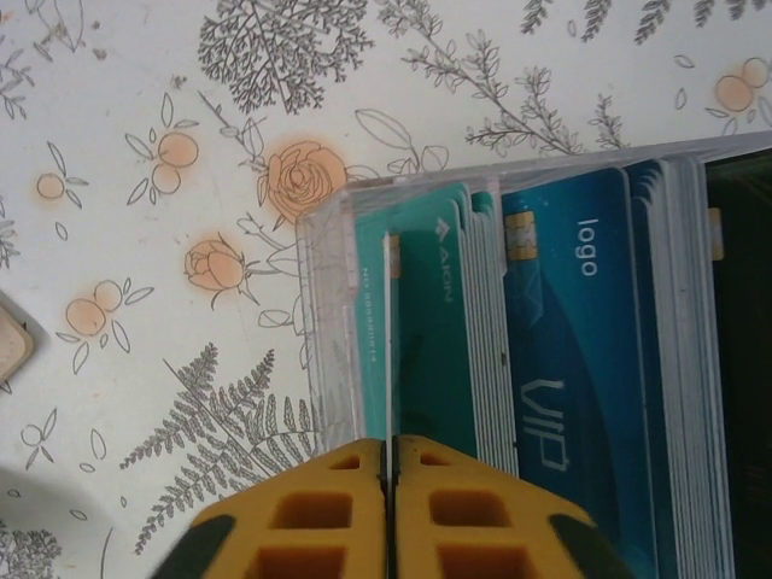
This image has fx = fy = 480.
If this photo were rotated 360 degrees, which side would the tan bifold card holder at (15, 340) be on, left or right?
left
I want a half-size crop that includes the part of the tan bifold card holder at (15, 340). Which half do I discard, right or left?
right
